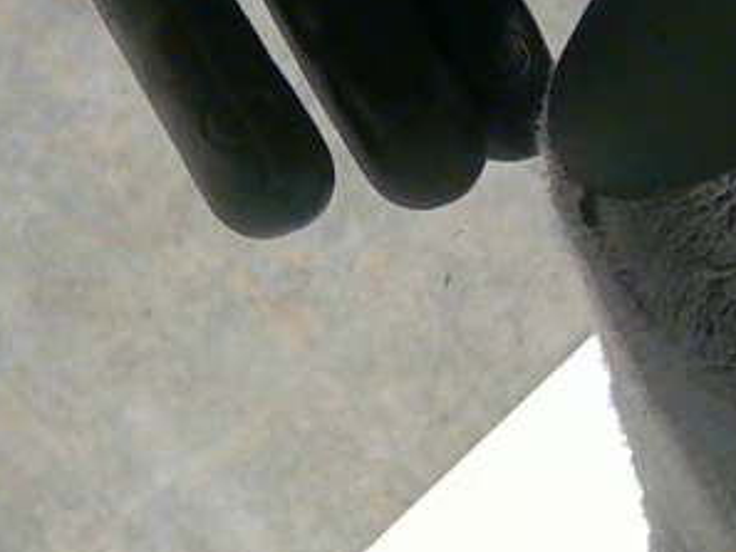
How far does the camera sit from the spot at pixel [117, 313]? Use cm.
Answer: 67.2
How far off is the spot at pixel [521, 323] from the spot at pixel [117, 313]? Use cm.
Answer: 26.9
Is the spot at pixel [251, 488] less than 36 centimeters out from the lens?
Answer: No.
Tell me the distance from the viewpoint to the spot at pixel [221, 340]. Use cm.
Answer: 67.6
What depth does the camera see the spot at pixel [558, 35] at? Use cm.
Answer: 66.0
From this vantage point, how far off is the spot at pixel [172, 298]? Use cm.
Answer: 67.2
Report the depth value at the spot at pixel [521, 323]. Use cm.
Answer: 68.0
